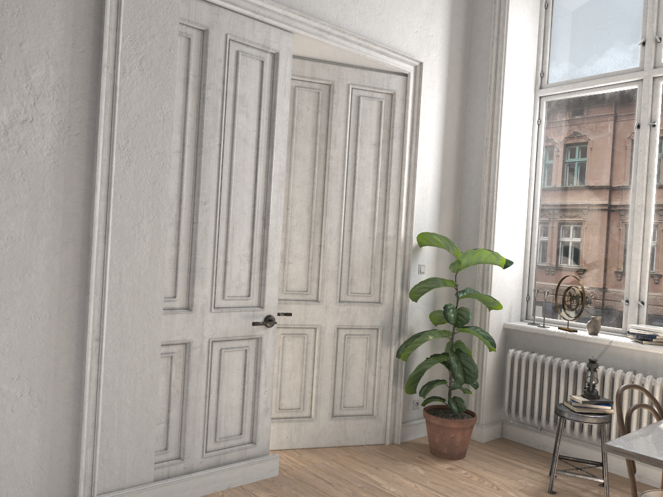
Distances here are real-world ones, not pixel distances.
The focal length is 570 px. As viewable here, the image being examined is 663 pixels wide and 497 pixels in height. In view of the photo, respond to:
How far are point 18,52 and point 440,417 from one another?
3.45 metres

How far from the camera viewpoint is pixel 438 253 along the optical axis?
4673 mm

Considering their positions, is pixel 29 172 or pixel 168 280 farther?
pixel 168 280

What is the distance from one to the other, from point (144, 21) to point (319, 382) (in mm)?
2622

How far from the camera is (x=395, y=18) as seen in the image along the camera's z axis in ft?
13.8

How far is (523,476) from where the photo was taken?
153 inches

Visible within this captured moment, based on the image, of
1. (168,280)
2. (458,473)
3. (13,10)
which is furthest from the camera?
(458,473)

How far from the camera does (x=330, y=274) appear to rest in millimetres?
4200

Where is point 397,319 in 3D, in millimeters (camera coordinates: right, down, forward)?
(501, 502, 4373)

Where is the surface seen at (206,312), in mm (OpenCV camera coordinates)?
(-725, 344, 3324)

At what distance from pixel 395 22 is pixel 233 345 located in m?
2.60

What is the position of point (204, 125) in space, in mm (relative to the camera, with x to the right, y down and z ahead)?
(-721, -723, 3253)

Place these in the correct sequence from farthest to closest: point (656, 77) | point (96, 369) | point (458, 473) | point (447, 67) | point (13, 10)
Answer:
point (447, 67) → point (656, 77) → point (458, 473) → point (96, 369) → point (13, 10)

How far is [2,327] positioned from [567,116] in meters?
4.24

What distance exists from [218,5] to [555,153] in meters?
2.94

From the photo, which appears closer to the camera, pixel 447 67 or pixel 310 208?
pixel 310 208

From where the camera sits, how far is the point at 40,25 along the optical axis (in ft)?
8.74

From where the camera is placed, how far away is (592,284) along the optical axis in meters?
4.46

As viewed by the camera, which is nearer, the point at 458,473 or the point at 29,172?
the point at 29,172

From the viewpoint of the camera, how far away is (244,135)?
3463mm

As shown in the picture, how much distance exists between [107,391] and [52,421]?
0.92 feet

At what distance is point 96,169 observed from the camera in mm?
2811

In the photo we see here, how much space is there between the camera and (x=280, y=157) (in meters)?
3.62
